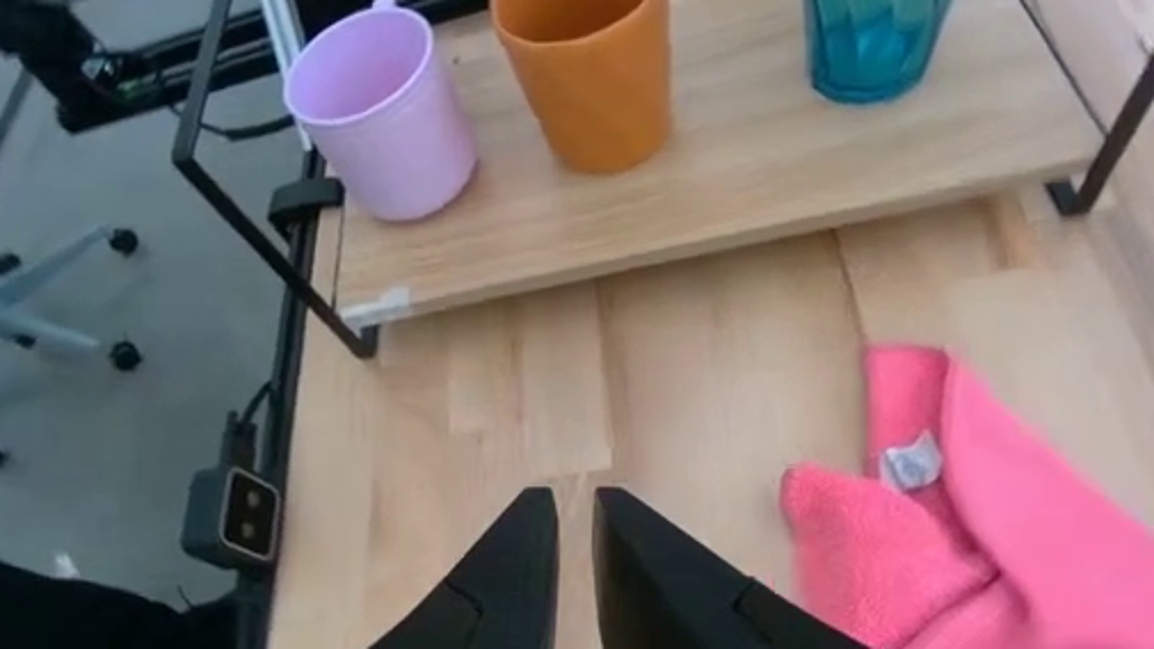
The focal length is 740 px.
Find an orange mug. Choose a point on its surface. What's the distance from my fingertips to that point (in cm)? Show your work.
Where the fingertips would meet: pixel (584, 514), depth ≈ 10.9 cm
Orange mug: pixel (561, 44), depth ≈ 34.7 cm
Ahead = object depth - fingertip depth = 34.7 - 10.9 = 23.8 cm
Right of the fingertips ≈ 1.2 cm
Down from the fingertips ≈ -18.1 cm
Distance = √(ahead² + right² + down²) = √(23.8² + 1.2² + (-18.1)²) = 29.9 cm
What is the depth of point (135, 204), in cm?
193.2
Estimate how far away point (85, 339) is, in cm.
166.8
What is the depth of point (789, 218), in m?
0.38
